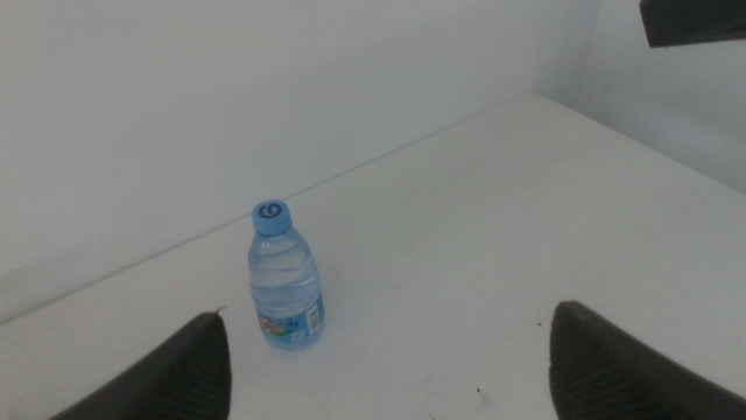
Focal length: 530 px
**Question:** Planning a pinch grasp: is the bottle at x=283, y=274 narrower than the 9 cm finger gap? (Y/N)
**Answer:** Y.

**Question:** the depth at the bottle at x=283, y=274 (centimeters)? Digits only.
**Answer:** 46.6

